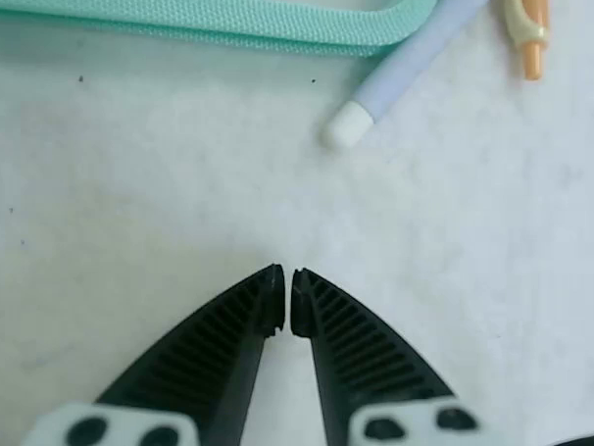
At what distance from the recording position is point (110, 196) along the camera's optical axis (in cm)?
14.7

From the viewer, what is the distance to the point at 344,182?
0.15 meters

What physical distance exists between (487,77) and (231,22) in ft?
0.29

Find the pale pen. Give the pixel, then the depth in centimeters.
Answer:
(401, 80), 14.5 centimeters

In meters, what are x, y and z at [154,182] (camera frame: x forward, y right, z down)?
(0.147, -0.047, -0.013)

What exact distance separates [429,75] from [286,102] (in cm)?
5.2

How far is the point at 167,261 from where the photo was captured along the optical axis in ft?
0.47

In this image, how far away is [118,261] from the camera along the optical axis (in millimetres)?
144

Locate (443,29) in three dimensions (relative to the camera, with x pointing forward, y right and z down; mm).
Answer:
(146, 49, -64)

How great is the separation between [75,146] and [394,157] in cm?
10.6

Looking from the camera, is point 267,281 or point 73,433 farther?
point 267,281

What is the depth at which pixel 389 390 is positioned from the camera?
85mm

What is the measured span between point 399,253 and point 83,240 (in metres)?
0.10

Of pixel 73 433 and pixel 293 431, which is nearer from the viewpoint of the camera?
pixel 73 433

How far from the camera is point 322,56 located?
0.15 m

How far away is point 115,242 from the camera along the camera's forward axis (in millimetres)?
145

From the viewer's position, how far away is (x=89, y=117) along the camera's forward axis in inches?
5.89
